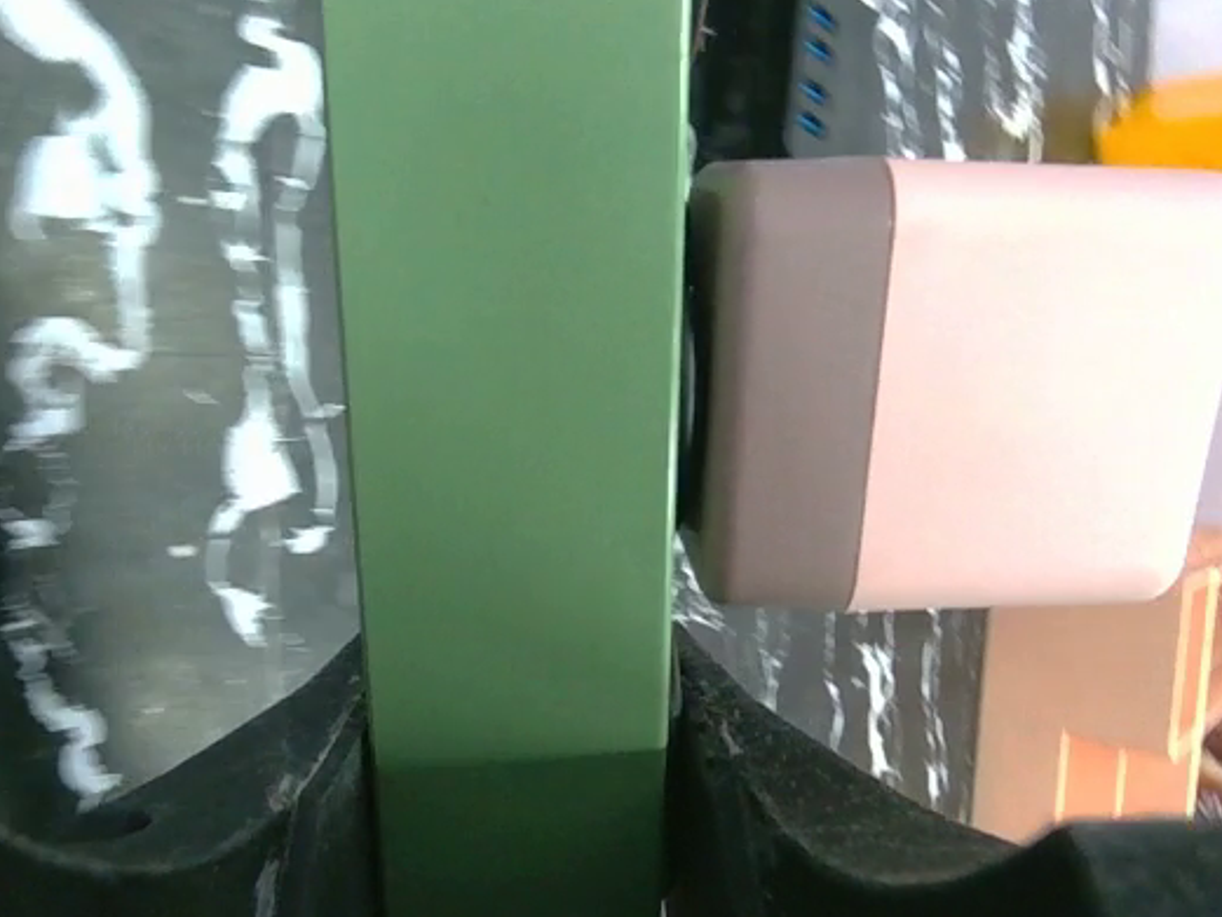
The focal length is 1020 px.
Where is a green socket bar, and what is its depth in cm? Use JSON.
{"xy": [503, 29], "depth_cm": 7.6}
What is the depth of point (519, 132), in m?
0.08
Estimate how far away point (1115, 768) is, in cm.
50.5
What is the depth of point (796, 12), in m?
0.28
